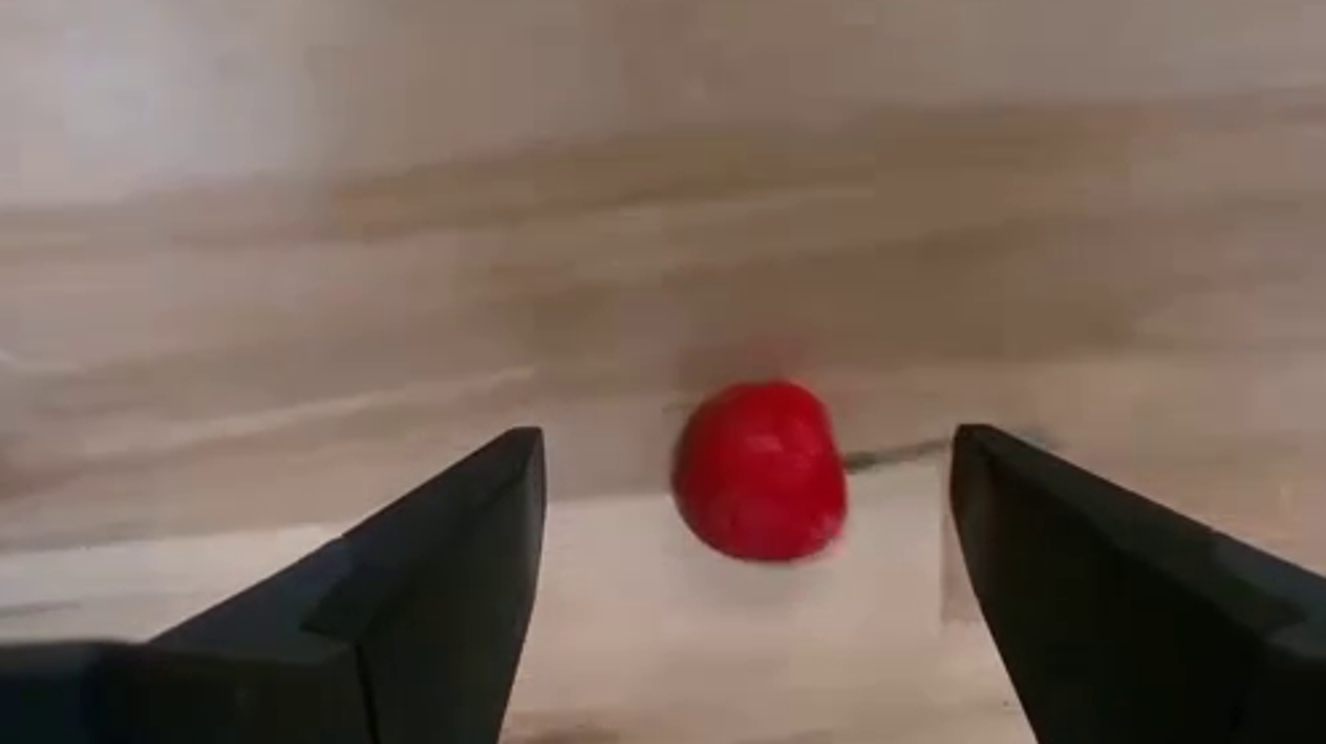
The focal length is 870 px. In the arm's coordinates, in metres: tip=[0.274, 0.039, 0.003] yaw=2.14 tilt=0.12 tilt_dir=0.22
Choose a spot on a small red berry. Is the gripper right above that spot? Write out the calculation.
Small red berry: at (761, 476)
Where the gripper would land: (764, 464)
Error right in the image: about -0.001 m
Error up in the image: about -0.001 m
Image right, in the arm's axes = (cos(yaw), sin(yaw)) = (cos(2.14), sin(2.14)) = (-0.539, 0.842)
Image up, in the arm's axes = (-sin(yaw), cos(yaw)) = (-0.842, -0.539)
Move = error right * image right + error up * image up = -0.001 * (-0.539, 0.842) + (-0.001) * (-0.842, -0.539) = (0.001, 0.000) m
Target = tip + move = (0.274, 0.039) + (0.001, 0.000) = (0.275, 0.039) m
Length of the move = sqrt(0.001^2 + 0.000^2) = 0.001 m
Lined up (within 0.02 m)? 0.001 < 0.02, so yes
